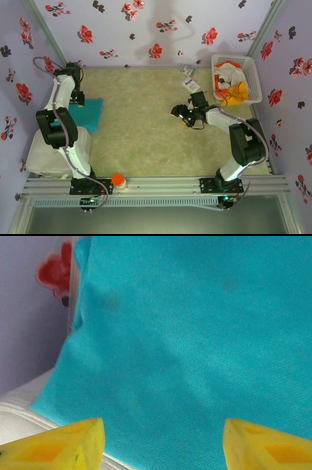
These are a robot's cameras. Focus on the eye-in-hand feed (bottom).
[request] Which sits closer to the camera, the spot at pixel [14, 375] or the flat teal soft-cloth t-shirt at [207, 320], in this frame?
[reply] the flat teal soft-cloth t-shirt at [207, 320]
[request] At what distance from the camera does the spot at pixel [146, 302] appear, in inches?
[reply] roughly 7.2 in
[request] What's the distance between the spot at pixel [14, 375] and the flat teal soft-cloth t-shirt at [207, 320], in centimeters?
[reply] roughly 23.3 cm
